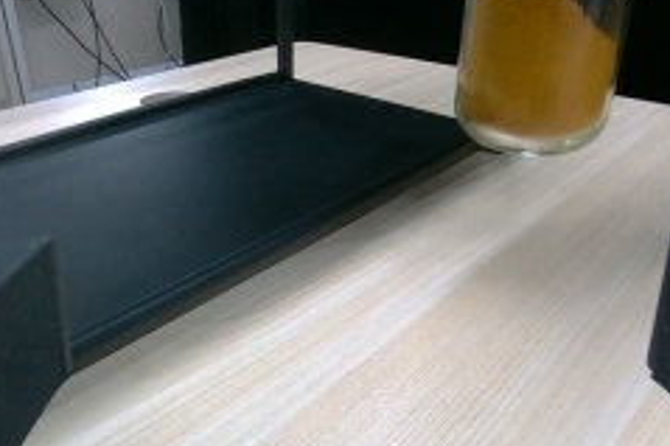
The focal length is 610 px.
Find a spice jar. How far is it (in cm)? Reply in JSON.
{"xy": [545, 1], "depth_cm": 20.2}
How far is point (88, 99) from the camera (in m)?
0.516
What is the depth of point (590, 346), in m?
0.222
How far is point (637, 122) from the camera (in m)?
0.460
